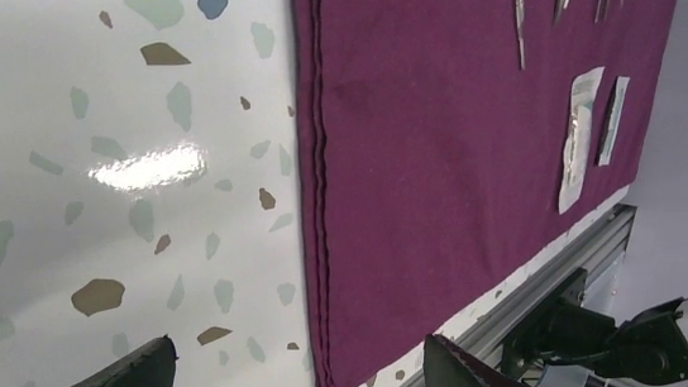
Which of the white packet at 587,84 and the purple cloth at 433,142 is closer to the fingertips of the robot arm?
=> purple cloth
